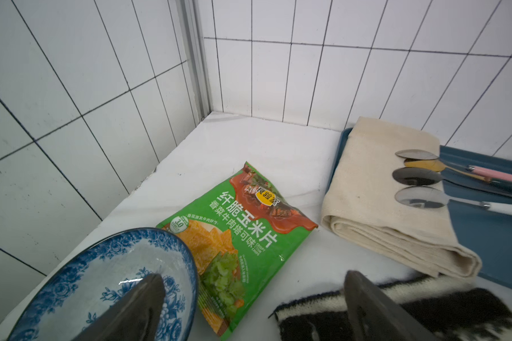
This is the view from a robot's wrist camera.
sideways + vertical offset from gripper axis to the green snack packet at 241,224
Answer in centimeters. Left by 0.2 centimeters and down by 6.9 centimeters.
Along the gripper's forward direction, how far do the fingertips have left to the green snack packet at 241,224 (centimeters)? 11.3 centimeters.
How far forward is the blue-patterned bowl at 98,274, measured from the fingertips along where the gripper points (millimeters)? 56 millimeters.
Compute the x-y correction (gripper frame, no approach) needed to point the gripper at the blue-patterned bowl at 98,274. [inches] Left by 5.3 inches and down by 2.9 inches.
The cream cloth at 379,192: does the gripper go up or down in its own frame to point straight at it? Down.
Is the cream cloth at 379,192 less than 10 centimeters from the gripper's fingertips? No.
